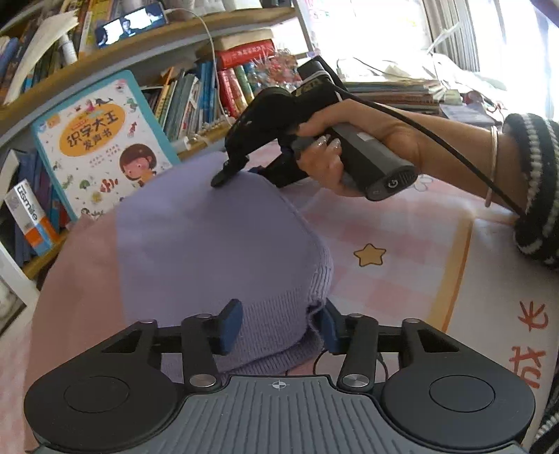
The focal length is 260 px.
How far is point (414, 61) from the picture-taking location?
140.3 centimetres

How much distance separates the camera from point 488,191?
0.505 ft

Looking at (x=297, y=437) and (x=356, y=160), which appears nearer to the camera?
(x=297, y=437)

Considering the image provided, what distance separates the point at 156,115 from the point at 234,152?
373mm

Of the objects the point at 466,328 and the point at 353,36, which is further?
the point at 353,36

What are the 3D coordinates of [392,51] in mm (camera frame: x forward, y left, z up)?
(1444, -839, 1423)

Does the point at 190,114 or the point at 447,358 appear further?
the point at 190,114

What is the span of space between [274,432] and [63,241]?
1.737ft

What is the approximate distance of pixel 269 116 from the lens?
9.09 inches

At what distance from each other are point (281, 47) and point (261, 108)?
0.655 meters

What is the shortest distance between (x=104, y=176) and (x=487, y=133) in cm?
55.2

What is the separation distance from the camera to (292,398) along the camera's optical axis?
5.3 centimetres

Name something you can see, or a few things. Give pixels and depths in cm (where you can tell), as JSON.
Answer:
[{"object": "lilac knit garment", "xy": [210, 238]}, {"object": "pink checked table cover", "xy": [402, 238], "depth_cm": 20.1}, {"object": "bookshelf", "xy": [140, 59], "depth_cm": 43.9}]

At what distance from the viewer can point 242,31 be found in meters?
0.556

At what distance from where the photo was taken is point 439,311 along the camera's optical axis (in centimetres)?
14.1

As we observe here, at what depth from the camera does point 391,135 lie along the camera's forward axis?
0.183m

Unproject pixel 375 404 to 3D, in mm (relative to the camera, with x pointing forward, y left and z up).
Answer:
(49, -22, -38)

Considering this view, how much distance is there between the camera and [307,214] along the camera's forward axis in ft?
0.862
